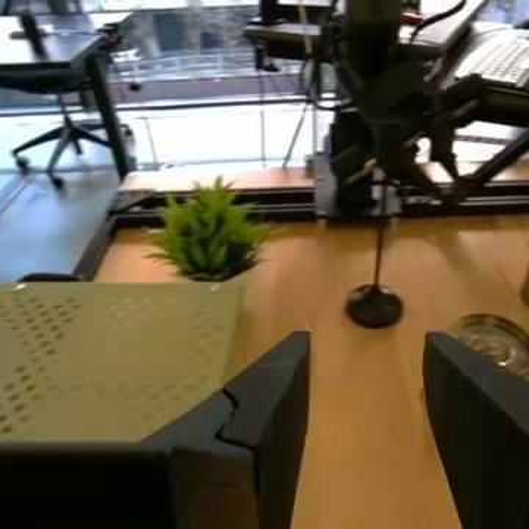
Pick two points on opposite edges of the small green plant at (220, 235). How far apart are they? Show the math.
Actual size ≈ 11.0 cm
Edge pixels: (165, 207), (259, 256)
Size in the image = √((259 - 165)² + (256 - 207)²) = 106 px
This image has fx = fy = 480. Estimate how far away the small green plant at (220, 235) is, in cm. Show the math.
Distance = focal length · actual size / size in the image = 480 · 11.0 / 106 = 49.8 cm
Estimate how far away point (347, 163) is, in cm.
50.7
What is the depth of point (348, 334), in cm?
54.9
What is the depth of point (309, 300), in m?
0.593
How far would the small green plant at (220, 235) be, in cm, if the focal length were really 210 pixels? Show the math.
Distance = focal length · actual size / size in the image = 210 · 11.0 / 106 = 21.8 cm
